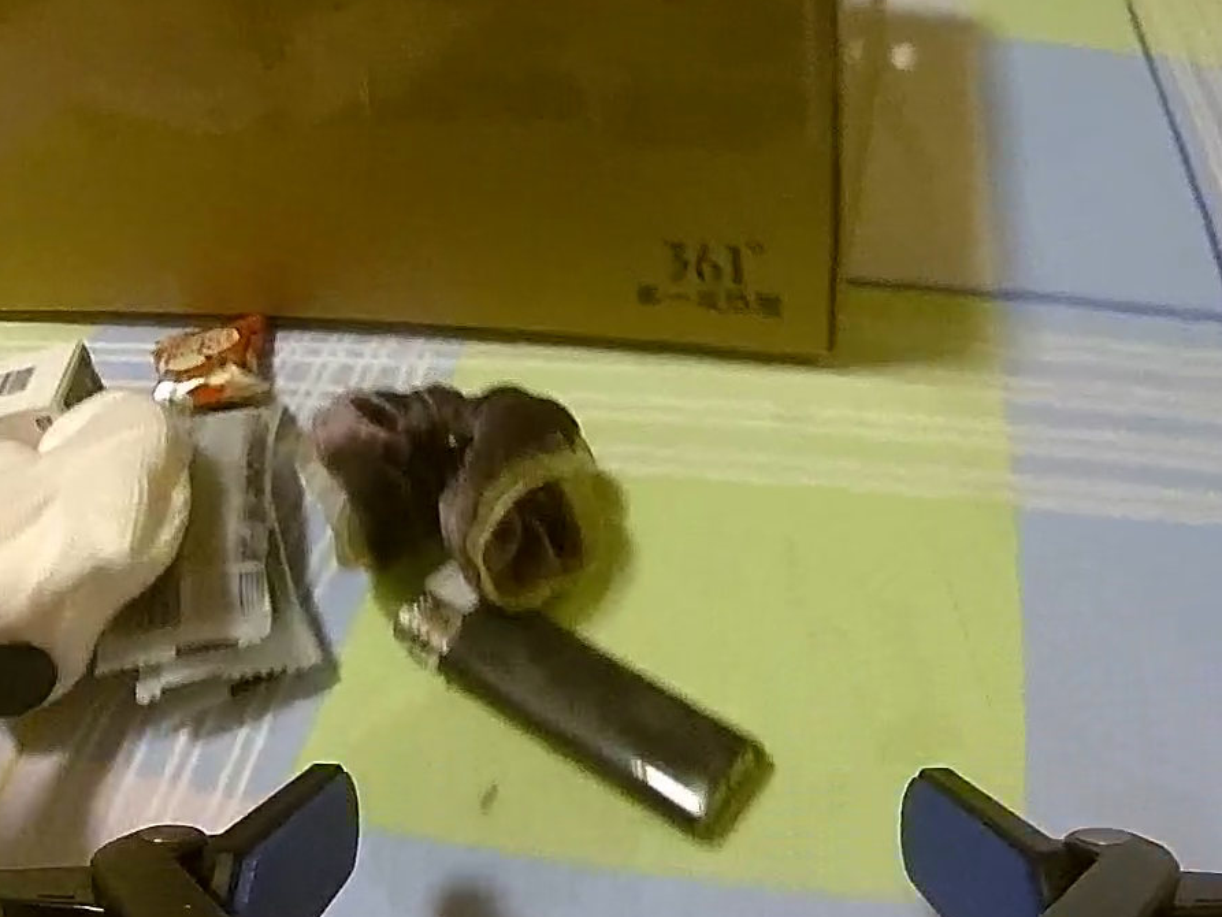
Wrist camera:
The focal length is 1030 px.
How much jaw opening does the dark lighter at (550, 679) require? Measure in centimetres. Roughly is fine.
About 2cm
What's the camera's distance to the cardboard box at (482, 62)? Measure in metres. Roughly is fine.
About 0.21m
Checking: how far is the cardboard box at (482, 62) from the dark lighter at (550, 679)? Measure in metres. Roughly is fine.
About 0.14m
